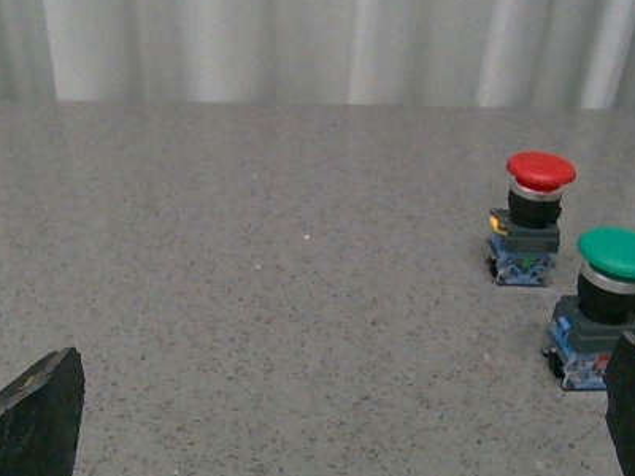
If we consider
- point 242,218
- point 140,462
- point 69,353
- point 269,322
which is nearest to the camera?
point 69,353

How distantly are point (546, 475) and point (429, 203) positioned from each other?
0.822ft

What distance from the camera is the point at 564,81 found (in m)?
0.708

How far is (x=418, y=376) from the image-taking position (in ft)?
1.053

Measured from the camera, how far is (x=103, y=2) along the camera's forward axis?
2.070ft

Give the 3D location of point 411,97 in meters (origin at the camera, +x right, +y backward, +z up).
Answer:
(0.102, -0.699, 0.154)

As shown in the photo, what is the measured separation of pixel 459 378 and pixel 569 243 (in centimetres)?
17.4

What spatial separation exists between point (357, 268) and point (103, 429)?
18.7 cm

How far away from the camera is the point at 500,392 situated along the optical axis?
0.314 m

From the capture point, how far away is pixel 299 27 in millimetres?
660

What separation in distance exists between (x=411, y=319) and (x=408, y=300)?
0.75 inches

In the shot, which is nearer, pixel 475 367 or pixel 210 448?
pixel 210 448

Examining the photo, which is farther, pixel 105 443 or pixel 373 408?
pixel 373 408

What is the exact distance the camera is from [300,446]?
0.278 metres

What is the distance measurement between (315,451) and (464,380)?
89 mm

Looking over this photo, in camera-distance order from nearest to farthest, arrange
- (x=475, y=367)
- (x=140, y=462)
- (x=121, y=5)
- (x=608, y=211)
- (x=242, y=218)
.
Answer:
(x=140, y=462) < (x=475, y=367) < (x=242, y=218) < (x=608, y=211) < (x=121, y=5)

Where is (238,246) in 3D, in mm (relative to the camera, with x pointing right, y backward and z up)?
(-53, -421, -6)

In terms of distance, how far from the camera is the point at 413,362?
1.084 feet

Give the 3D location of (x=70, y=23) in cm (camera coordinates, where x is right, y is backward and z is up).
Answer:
(-25.1, -62.5, 21.9)

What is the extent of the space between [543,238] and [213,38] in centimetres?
41.0

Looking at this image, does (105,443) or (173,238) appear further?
(173,238)

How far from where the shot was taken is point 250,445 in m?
0.277

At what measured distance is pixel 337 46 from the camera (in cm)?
66.2
